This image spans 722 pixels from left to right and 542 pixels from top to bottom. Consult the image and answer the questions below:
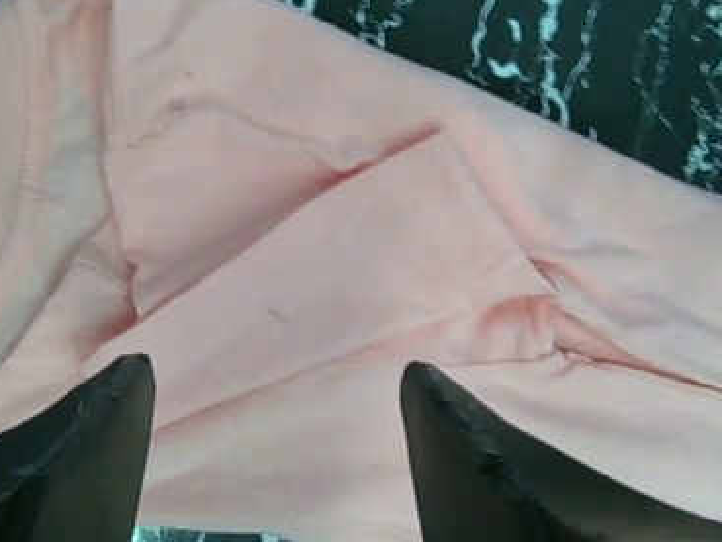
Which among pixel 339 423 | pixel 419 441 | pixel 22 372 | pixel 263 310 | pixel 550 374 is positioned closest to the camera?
pixel 419 441

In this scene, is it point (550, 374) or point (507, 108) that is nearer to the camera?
point (507, 108)

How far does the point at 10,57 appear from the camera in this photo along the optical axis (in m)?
0.28

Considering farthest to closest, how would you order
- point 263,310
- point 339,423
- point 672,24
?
1. point 672,24
2. point 339,423
3. point 263,310

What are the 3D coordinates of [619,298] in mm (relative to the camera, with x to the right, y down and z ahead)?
(132, 14, 407)

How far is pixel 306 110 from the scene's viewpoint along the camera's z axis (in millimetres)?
315

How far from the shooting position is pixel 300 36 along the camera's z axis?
1.010 ft

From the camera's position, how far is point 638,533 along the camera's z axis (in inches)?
2.78

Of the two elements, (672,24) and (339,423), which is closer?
(339,423)

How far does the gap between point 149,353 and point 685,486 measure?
0.31 meters

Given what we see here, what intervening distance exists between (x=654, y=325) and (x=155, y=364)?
26.6cm

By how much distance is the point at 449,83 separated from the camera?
0.34 metres

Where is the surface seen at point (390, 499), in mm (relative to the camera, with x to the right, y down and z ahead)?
(13, 106, 353)

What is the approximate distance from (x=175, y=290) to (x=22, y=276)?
0.06 metres

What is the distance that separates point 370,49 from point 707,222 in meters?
0.22

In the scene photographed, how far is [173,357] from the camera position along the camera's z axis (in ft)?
0.97

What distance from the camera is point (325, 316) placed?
1.082 feet

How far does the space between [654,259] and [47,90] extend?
1.018ft

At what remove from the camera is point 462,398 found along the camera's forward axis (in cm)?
12.3

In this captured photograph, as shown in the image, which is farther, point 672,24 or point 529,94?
point 672,24

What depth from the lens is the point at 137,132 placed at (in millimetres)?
290

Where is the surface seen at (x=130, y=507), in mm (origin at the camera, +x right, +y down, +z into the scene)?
(-39, 40, 125)

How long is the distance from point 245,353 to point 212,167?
7.8 centimetres
